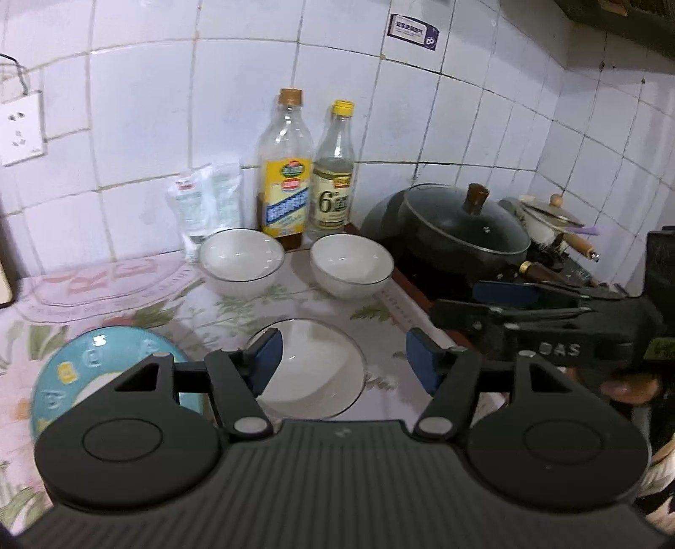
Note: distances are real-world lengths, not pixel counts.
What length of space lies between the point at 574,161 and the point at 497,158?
32.3cm

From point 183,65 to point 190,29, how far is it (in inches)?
2.08

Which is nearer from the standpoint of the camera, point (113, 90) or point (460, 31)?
point (113, 90)

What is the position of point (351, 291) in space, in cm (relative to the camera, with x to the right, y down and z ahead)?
(1.3, 3.7, 42.0)

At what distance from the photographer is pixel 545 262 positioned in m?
0.71

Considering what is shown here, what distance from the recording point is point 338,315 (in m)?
0.44

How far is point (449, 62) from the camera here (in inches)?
20.42

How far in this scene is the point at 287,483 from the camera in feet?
0.15

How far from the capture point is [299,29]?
370 millimetres

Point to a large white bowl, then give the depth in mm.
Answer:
(312, 372), 357 mm

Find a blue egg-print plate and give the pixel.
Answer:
(80, 380)

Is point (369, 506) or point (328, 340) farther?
point (328, 340)

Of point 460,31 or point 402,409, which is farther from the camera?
point 460,31

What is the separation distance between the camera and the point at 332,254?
19.38 inches

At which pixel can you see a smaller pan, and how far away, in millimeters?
(548, 220), 679 millimeters

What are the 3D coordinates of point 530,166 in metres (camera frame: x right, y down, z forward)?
(0.633, -0.325, 0.888)

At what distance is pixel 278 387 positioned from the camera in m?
0.33

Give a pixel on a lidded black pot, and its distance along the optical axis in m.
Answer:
[464, 232], 0.471 m

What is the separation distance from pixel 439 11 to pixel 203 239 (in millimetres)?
590

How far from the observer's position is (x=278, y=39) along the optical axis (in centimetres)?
36.7

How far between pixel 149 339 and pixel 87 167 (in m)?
0.28
